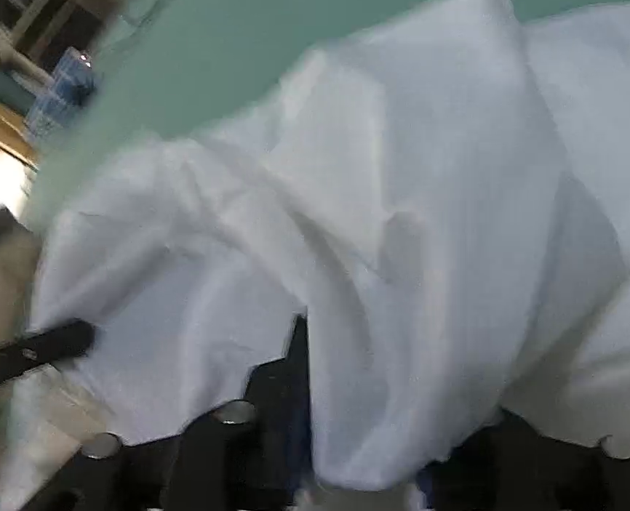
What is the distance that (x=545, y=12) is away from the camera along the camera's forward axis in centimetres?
13.8

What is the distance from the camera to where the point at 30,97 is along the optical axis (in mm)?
1329

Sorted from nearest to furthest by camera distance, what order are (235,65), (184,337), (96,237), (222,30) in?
(184,337)
(96,237)
(235,65)
(222,30)

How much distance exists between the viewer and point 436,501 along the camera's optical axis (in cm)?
7.3

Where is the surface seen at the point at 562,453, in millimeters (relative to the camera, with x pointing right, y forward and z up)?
(45, 69, -38)

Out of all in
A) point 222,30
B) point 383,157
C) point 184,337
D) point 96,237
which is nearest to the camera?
point 383,157

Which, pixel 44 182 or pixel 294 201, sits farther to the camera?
pixel 44 182

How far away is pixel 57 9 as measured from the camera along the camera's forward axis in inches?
52.25

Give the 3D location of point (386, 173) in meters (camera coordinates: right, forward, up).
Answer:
(0.015, 0.091, 0.017)

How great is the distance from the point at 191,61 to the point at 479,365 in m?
0.365

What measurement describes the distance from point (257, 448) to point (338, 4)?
24.3 cm

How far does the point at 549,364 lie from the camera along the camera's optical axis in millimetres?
95

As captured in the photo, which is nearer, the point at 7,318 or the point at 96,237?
the point at 96,237

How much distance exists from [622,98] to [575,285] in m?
0.055

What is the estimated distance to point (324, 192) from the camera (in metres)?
0.105

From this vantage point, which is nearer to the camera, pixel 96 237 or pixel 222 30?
pixel 96 237

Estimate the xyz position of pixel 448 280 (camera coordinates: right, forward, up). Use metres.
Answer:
(0.025, 0.081, -0.005)

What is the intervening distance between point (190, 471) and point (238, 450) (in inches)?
0.47

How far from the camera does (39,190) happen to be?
0.621m

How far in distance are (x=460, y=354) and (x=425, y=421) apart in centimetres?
1.4

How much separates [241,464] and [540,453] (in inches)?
2.15

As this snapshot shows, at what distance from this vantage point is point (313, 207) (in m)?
0.108

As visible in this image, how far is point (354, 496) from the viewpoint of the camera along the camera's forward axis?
116 millimetres
